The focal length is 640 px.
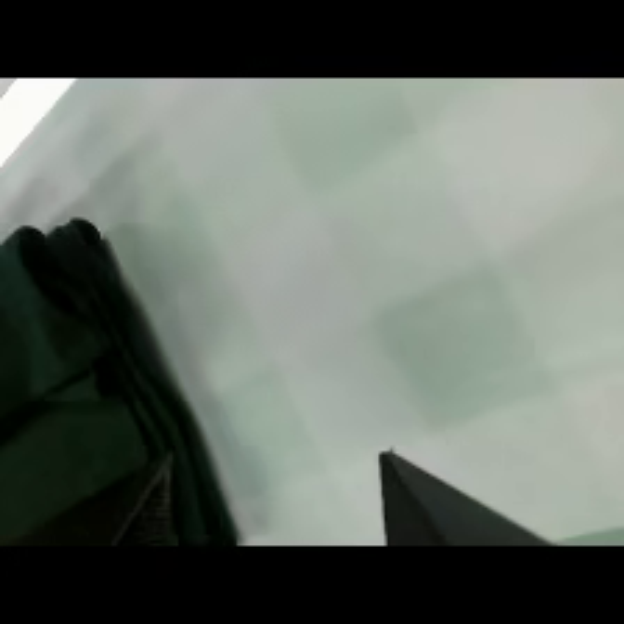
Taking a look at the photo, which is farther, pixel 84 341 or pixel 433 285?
pixel 84 341

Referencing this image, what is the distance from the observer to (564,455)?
0.576ft

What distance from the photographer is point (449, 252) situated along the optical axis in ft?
0.598

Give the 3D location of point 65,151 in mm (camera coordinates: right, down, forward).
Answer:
(-80, -76, 248)

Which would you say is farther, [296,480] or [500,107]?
[296,480]

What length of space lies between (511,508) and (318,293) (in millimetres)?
87

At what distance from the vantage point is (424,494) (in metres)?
0.160

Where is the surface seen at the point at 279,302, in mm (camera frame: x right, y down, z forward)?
(3, -15, 214)

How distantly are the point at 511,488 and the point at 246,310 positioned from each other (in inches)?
4.00

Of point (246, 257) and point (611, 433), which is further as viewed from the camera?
point (246, 257)

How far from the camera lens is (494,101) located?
0.556 feet

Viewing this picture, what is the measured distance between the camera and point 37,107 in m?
0.252

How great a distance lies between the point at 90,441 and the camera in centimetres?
26.0

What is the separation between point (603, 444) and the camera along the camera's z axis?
0.558ft

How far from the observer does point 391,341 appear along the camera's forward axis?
196 millimetres

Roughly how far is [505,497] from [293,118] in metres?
0.131

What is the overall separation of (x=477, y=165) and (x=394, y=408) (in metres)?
0.075

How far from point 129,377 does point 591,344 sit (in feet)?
0.532

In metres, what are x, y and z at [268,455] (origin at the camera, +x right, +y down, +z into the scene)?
(-0.001, 0.039, 0.230)

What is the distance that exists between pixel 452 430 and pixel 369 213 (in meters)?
0.070

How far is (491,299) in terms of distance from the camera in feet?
0.586
